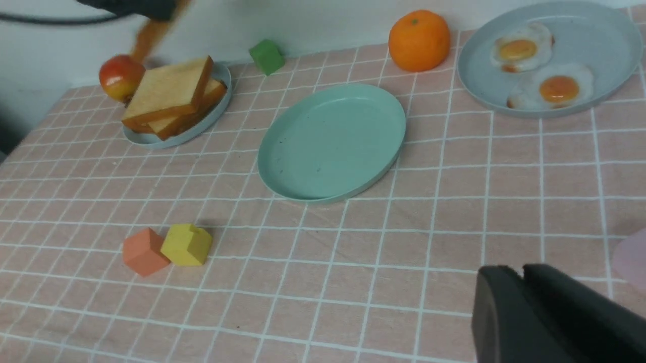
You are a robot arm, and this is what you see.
What's the depth to pixel (427, 211)? 45.7 centimetres
What's the length of the vector from pixel (415, 323) to pixel (427, 211)? 11.6 centimetres
Guess how far pixel (450, 150) is from the lens. 49.4 centimetres
distance from pixel (468, 321) to pixel (450, 150)? 19.2 centimetres
Report the depth value at pixel (338, 190). 50.8 centimetres
What distance separates pixel (341, 321) from the camera? 41.5 centimetres
Estimate the camera's range to pixel (468, 321). 37.7 centimetres
